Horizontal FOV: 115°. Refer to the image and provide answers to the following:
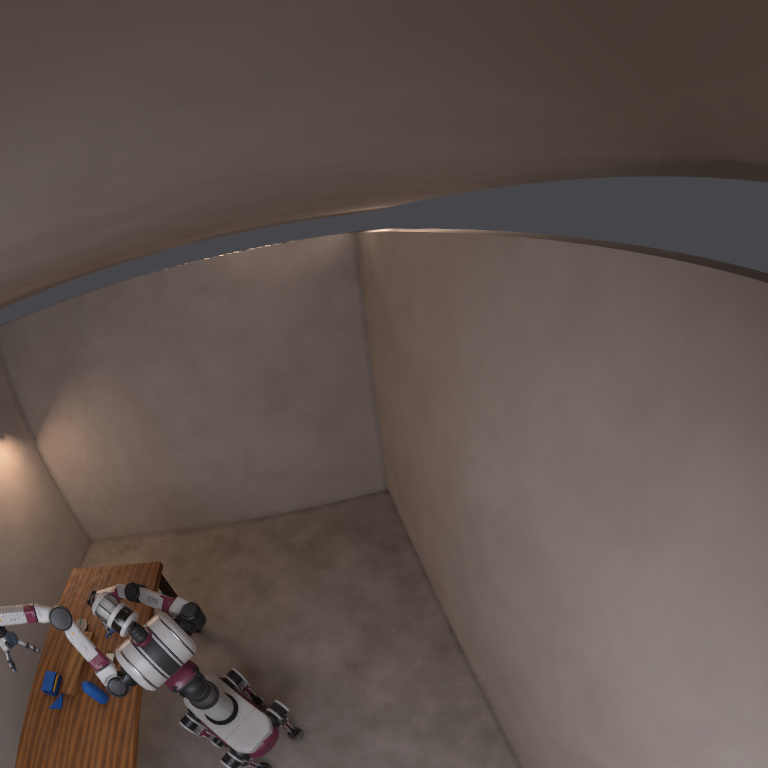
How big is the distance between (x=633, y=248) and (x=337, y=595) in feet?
9.497

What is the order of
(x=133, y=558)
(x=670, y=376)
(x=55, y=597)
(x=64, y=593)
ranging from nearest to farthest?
(x=670, y=376), (x=64, y=593), (x=55, y=597), (x=133, y=558)

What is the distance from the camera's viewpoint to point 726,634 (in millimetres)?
369

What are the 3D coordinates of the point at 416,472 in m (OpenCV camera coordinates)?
(0.210, 0.571, 2.426)

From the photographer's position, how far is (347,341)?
309.1 centimetres

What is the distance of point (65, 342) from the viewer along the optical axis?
95.07 inches

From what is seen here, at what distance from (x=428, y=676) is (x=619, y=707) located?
1682 mm

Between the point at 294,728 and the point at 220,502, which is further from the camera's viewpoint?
the point at 220,502

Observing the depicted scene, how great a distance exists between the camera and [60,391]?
2533 millimetres

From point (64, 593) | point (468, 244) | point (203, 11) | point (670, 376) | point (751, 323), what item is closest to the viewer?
point (203, 11)

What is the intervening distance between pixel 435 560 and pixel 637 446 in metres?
2.072

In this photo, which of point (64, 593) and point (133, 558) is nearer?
point (64, 593)

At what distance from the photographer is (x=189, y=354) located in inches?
109.40

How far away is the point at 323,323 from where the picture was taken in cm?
298.3

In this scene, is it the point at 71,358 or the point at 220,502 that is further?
the point at 220,502

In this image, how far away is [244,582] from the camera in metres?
2.765

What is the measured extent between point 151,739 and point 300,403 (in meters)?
2.921

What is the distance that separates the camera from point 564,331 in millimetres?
777

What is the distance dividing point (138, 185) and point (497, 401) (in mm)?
1085

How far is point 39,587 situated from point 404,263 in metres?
3.901

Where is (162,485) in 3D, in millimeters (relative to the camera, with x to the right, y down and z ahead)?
(-2088, 957, 3121)

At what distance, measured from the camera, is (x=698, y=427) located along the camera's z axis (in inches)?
18.23

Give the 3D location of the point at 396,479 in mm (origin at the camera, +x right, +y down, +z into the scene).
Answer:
(106, 811, 3192)
